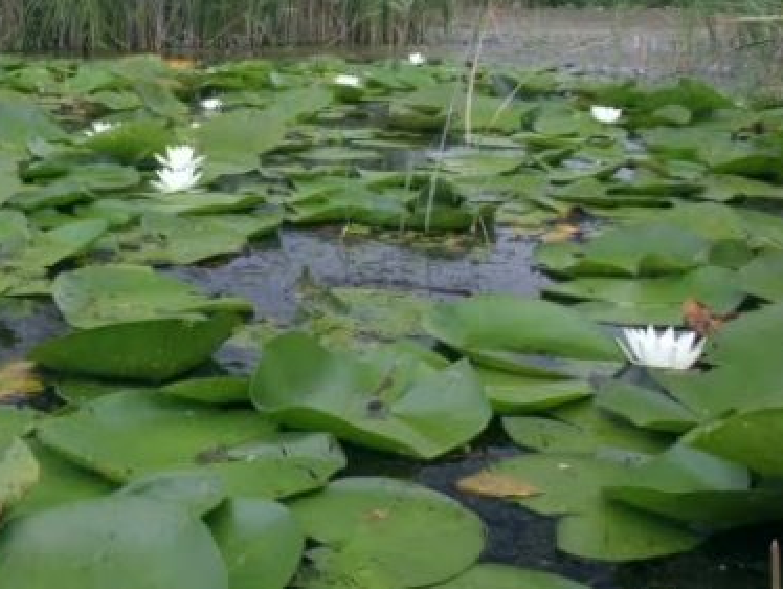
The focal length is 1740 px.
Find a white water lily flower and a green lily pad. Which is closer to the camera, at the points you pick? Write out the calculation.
White water lily flower: pixel (662, 348), depth ≈ 176.9 cm
Green lily pad: pixel (191, 443), depth ≈ 158.0 cm
Comparison: 158.0 < 176.9
Closer to the camera: green lily pad
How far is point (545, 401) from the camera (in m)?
1.686
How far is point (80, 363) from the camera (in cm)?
176.9
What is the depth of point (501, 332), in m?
1.895
